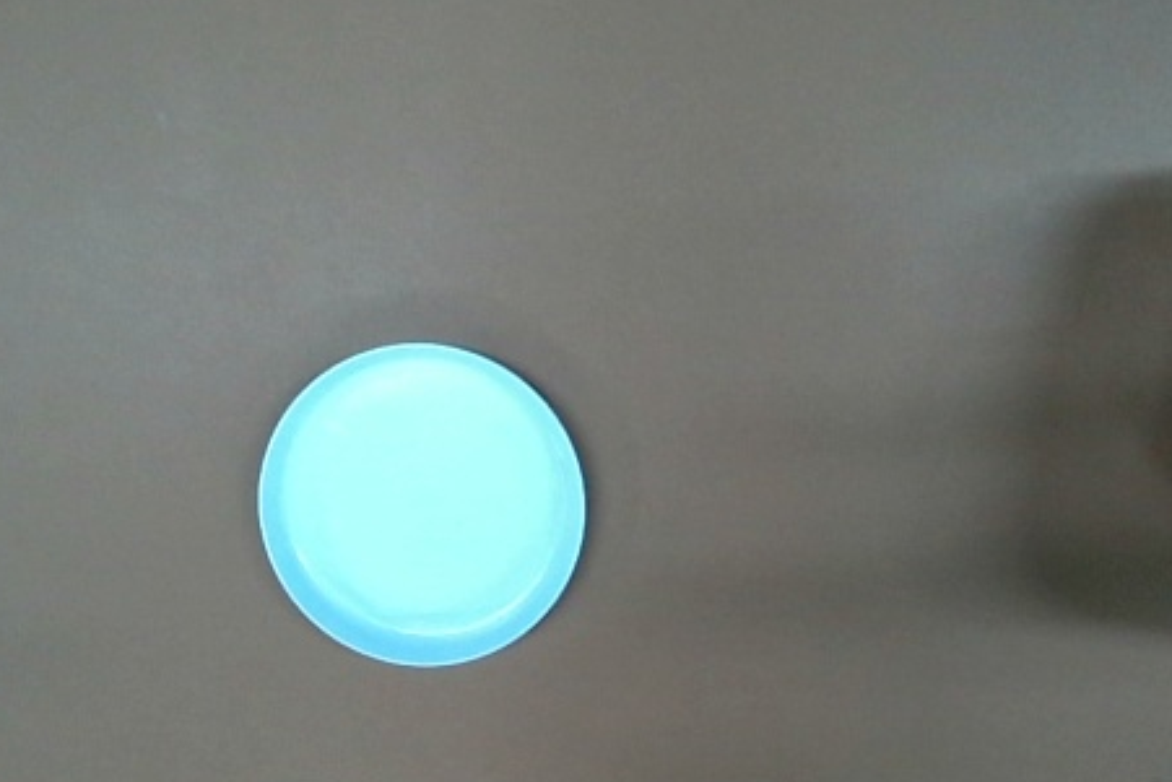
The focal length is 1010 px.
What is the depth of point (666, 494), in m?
0.587
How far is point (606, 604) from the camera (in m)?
0.601
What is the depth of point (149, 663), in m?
0.617
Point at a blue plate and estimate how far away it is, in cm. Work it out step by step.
Location: (419, 479)
Edge pixels: (261, 505), (583, 505)
Apparent size = 583 - 261 = 322 px
Physical size ≈ 18.6 cm
Distance = focal length × physical size / apparent size = 1010 × 18.6 / 322 = 58.3 cm
